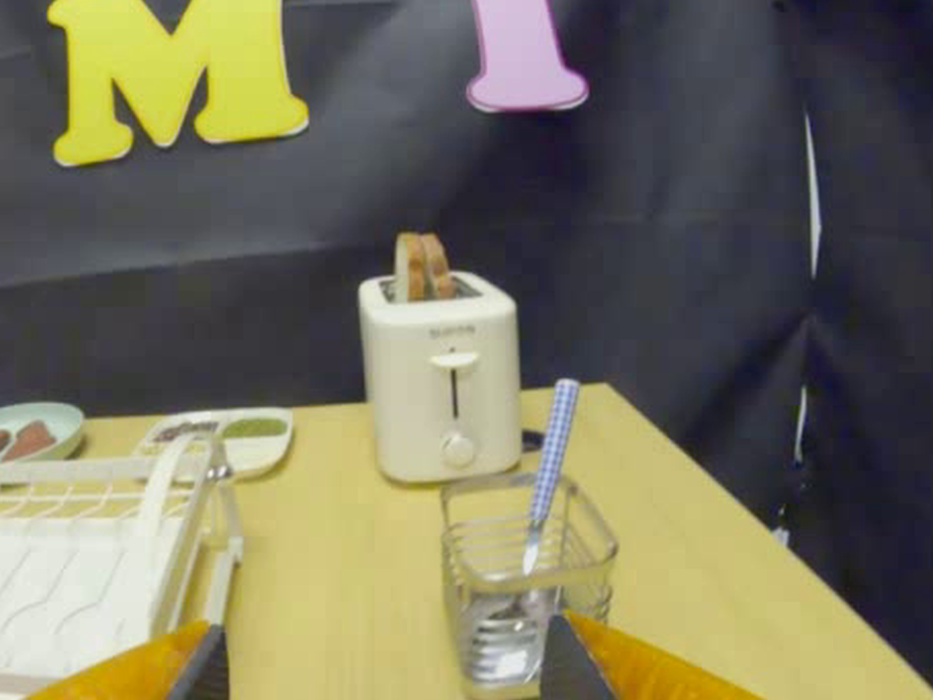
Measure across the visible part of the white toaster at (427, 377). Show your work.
Actual span ≈ 12.1 cm
Edge pixels: (366, 382), (517, 370)
Span in pixels = √((517 − 366)² + (382 − 370)²) = 151 px
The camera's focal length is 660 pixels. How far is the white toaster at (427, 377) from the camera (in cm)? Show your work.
Distance from the camera = focal length × actual span ÷ span in pixels = 660 × 12.1 ÷ 151 = 52.9 cm
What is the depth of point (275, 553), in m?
0.46
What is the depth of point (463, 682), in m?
0.29
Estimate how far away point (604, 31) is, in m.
0.74
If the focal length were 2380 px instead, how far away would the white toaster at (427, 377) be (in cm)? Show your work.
Distance from the camera = focal length × actual span ÷ span in pixels = 2380 × 12.1 ÷ 151 = 190.7 cm
